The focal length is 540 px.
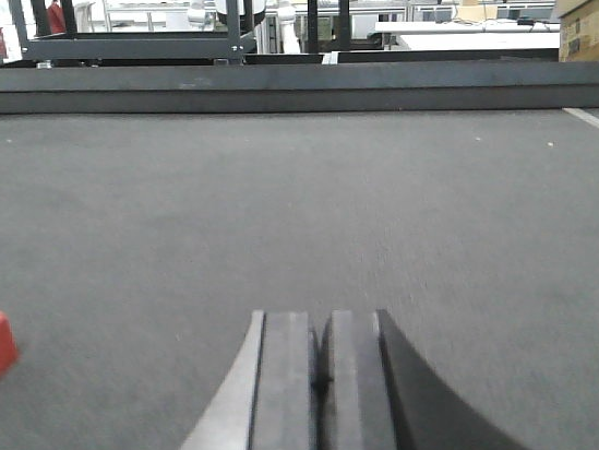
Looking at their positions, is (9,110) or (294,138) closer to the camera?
(294,138)

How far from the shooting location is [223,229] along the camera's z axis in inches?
20.98

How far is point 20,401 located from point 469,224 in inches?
15.56

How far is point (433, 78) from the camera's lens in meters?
0.91

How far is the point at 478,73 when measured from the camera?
0.90 meters

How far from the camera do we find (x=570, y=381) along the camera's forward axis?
0.33m

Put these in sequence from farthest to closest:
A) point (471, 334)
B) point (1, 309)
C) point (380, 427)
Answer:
1. point (1, 309)
2. point (471, 334)
3. point (380, 427)

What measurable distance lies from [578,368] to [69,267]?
40.0cm

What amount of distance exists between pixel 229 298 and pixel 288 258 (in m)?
0.08

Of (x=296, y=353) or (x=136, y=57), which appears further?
(x=136, y=57)

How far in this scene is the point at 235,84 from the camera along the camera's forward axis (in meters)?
0.93

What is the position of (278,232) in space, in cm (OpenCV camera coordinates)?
(-2.0, 0.7, 52.4)

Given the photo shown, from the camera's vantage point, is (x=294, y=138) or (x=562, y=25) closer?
(x=294, y=138)

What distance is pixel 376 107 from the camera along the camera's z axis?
0.94 m

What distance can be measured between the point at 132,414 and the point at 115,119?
71.5cm

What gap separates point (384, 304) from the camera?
0.41 metres

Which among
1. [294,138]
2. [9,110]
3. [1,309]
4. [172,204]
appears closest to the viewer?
[1,309]

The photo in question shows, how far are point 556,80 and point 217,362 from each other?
800 mm

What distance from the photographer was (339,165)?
692 mm

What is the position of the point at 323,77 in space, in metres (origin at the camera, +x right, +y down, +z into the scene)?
(0.041, -0.255, 0.917)

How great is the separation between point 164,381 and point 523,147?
1.920 feet

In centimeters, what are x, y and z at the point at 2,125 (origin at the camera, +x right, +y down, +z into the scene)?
(-49.4, -16.7, 91.4)

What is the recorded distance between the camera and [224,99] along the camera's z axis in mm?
947
